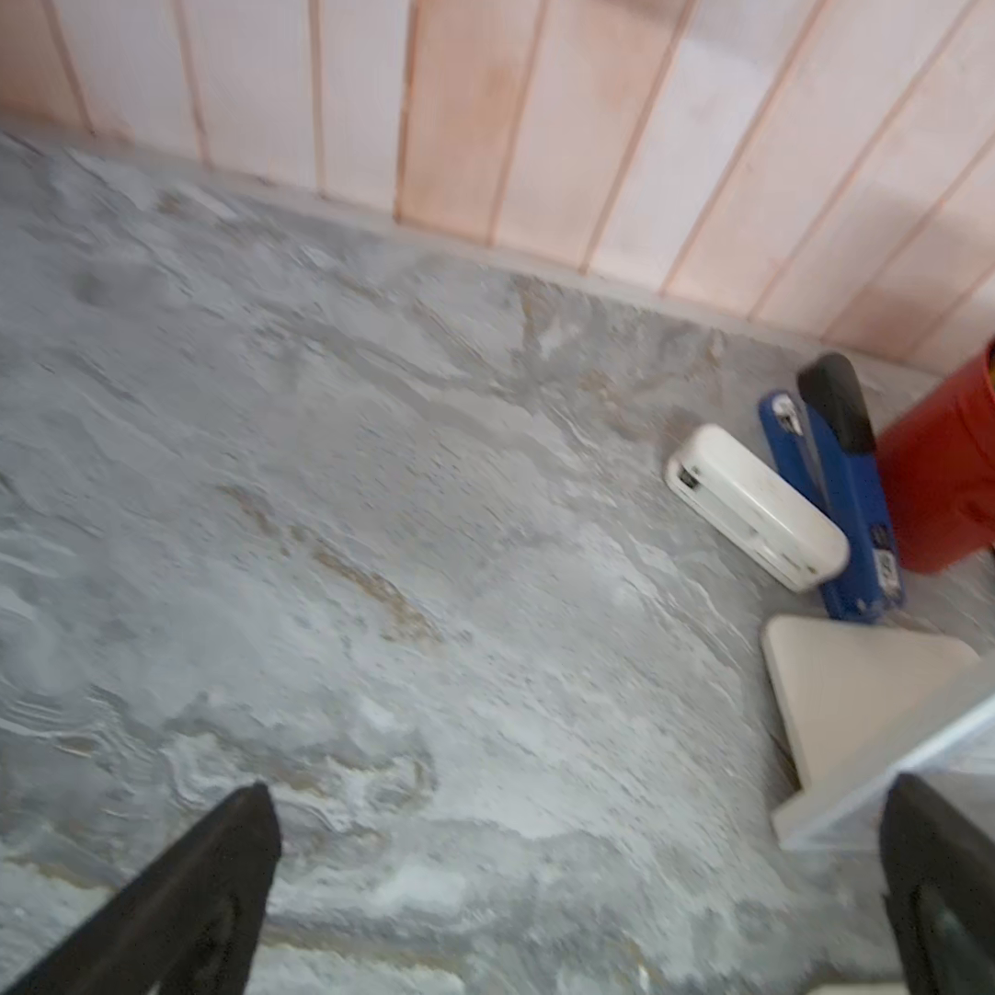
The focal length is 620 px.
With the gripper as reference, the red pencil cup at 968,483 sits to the right.
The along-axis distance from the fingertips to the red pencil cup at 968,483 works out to 23 cm.
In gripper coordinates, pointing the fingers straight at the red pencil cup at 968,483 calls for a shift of 21 cm right and 7 cm down.
